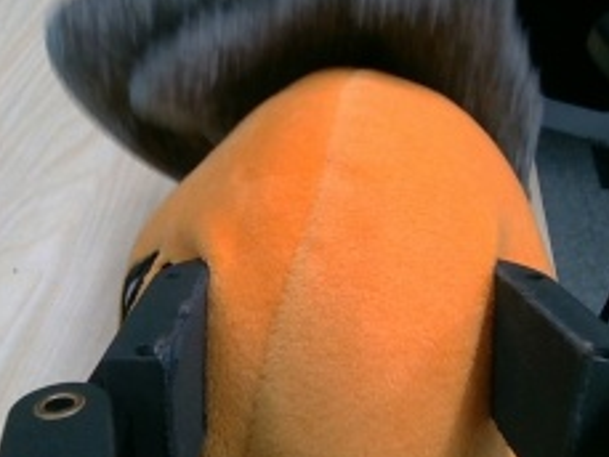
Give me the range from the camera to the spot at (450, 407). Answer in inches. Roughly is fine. 3
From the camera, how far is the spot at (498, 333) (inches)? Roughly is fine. 3
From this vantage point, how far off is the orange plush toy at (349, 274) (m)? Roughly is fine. 0.08
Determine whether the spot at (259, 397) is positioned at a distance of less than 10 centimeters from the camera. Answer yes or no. yes
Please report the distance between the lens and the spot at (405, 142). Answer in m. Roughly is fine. 0.10
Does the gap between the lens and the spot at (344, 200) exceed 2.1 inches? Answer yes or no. yes
